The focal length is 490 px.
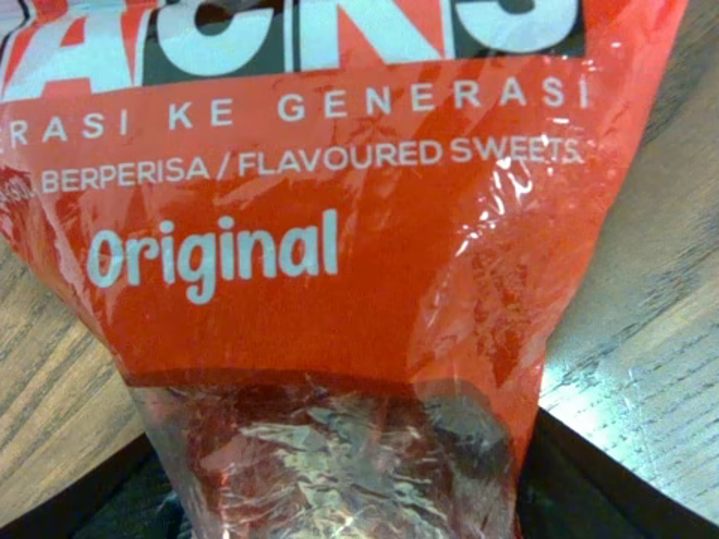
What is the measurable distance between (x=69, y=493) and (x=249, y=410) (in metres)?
0.03

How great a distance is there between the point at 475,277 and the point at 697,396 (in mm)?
72

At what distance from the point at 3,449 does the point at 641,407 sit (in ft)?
0.52

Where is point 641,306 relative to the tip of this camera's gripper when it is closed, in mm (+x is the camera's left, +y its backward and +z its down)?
(-57, 0, -27)

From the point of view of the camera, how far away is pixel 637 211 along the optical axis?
0.09 meters

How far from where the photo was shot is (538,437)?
0.247 feet

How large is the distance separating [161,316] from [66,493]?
28 mm

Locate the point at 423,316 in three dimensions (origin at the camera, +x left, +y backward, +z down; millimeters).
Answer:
(-8, -60, 6)

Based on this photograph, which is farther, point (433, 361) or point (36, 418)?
point (36, 418)

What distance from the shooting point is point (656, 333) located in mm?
97

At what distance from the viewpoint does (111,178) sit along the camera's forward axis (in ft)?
0.20

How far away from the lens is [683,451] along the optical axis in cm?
10.6

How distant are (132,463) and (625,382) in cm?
9.4

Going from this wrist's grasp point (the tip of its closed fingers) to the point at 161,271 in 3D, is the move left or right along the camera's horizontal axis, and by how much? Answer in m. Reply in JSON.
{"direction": "left", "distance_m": 0.023}

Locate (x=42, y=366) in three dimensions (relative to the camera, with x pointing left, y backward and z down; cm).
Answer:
(7.7, -11.5, 2.3)

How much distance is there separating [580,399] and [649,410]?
0.01 meters

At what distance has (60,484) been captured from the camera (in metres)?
0.13

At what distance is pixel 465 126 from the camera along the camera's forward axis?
0.06 meters

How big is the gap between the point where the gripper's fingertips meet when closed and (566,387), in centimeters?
4.8

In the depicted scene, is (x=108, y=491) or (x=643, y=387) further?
(x=643, y=387)

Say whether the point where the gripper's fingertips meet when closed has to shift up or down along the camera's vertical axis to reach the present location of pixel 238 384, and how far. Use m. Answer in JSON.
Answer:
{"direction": "up", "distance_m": 0.020}

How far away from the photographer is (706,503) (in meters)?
0.11

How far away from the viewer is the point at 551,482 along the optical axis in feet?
0.23

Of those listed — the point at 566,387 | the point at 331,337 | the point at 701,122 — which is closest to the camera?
the point at 331,337

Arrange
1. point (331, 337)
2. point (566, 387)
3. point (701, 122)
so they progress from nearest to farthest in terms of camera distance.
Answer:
point (331, 337) < point (701, 122) < point (566, 387)

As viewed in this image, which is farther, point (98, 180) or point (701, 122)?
point (701, 122)

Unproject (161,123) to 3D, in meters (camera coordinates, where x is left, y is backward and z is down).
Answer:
(0.025, -0.060, -0.018)
